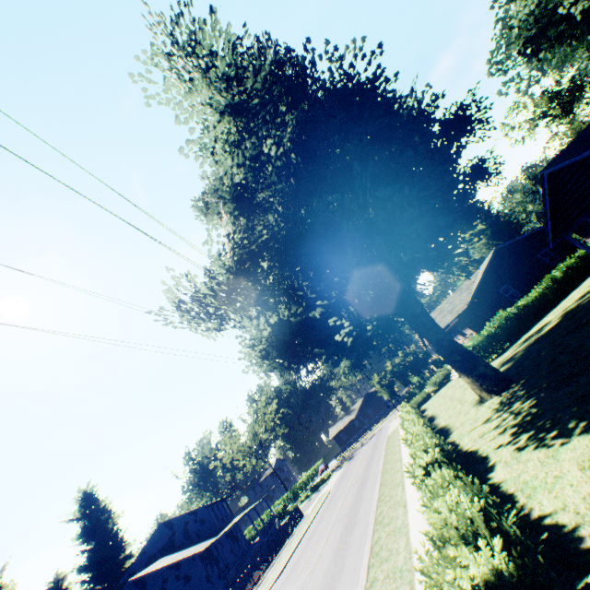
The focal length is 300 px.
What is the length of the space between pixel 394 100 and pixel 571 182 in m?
8.61

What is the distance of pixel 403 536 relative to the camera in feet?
33.1

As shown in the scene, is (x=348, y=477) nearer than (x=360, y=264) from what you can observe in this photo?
No

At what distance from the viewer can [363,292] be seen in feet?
40.8

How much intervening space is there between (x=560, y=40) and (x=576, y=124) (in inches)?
1755

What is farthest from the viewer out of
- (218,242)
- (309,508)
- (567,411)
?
(309,508)

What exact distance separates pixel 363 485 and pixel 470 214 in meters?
20.6

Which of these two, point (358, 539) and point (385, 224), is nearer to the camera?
point (385, 224)

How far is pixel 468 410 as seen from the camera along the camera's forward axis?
17469 millimetres

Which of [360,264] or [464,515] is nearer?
[464,515]

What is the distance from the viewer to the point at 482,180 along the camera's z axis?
22.2m

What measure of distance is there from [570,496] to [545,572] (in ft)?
6.93

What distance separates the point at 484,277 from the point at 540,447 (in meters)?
25.3

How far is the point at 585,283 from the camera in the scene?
22000mm

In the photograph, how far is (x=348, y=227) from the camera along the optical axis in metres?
9.86

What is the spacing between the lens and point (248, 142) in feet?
34.3

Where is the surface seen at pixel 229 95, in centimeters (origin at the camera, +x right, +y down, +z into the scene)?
(-239, -724, 1070)

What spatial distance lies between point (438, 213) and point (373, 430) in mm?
59464

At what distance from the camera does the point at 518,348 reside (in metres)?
21.2

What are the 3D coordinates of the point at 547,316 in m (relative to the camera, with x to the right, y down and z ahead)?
(19.40, 1.67, 22.70)

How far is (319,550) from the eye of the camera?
16875mm

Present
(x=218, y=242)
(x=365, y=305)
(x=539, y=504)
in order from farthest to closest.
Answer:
1. (x=218, y=242)
2. (x=365, y=305)
3. (x=539, y=504)

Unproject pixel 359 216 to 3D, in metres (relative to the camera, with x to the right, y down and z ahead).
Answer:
(2.15, -2.65, 9.91)
